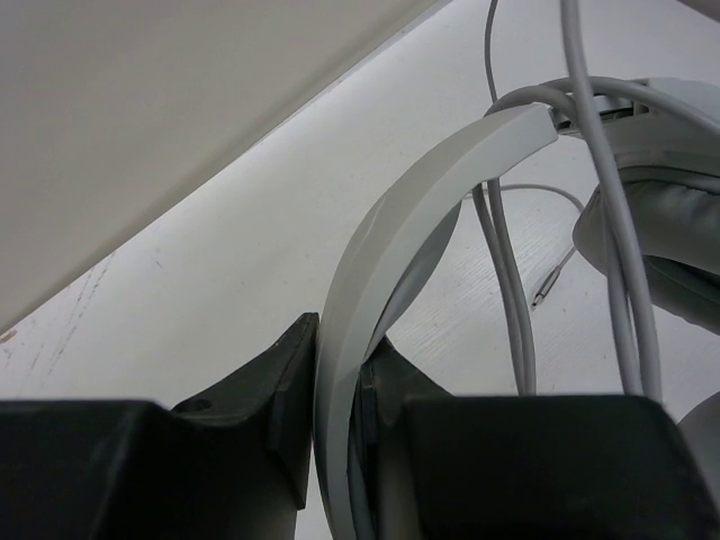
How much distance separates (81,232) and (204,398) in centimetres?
62.2

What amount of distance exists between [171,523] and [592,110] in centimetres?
11.3

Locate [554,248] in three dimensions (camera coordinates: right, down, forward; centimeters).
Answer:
(23.2, -3.4, 53.1)

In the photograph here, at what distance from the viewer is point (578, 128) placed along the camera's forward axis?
104 mm

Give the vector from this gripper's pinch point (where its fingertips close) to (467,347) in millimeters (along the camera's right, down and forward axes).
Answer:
(127, 66, 359)

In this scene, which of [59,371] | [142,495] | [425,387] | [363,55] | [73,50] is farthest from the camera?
[363,55]

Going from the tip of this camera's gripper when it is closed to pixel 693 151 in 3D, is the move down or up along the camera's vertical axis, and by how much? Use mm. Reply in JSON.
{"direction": "up", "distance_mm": 49}

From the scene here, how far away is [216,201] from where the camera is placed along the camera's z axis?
0.632 metres

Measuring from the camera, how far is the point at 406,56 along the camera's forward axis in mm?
666

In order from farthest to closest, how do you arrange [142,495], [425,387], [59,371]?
[59,371], [425,387], [142,495]

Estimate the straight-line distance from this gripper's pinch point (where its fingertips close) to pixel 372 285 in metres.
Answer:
0.058

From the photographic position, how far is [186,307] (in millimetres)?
584

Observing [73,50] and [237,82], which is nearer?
[73,50]

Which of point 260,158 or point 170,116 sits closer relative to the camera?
point 170,116

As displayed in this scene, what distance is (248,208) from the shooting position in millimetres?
620

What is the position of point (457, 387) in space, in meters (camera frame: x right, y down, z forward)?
(0.107, 0.125, 0.496)

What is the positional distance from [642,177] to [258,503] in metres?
0.137

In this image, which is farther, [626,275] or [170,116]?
[170,116]

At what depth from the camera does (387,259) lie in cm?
9.4

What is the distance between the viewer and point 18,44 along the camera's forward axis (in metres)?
0.401

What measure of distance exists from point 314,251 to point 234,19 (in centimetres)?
29.2

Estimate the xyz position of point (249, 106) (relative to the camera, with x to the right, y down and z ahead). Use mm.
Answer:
(-160, -240, 618)

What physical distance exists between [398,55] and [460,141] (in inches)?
25.32

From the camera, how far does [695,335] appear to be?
472mm

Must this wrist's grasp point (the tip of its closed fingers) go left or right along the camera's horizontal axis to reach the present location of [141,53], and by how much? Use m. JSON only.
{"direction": "left", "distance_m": 0.235}

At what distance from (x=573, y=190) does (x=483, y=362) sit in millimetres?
249

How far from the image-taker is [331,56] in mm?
651
